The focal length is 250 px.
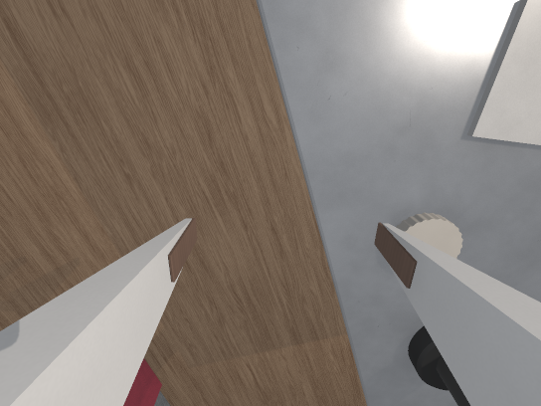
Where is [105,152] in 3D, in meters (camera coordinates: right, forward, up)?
(-0.638, 0.947, 0.198)

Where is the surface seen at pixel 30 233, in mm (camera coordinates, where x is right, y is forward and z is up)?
(-1056, 1089, -130)

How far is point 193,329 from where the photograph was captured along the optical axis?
131.4cm

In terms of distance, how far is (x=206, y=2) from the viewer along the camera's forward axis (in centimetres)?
75.6

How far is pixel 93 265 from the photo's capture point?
1.156 metres

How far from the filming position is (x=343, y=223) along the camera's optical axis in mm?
222

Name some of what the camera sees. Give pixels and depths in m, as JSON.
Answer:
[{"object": "tile", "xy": [538, 78], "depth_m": 0.171}, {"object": "cap", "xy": [434, 232], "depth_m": 0.212}]

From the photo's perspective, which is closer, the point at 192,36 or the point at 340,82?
the point at 340,82

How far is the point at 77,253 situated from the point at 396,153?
54.19 inches

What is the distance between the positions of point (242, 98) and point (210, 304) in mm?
969

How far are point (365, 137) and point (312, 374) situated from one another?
161.8 centimetres

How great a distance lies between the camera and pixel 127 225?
107.3cm

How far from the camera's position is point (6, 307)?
1.259 meters

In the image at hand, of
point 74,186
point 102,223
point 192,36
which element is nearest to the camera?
point 192,36

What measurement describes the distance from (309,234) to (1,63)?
129.0 cm

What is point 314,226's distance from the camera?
1074 millimetres

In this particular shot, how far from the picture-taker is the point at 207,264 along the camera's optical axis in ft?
3.781

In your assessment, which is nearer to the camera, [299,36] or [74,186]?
[299,36]
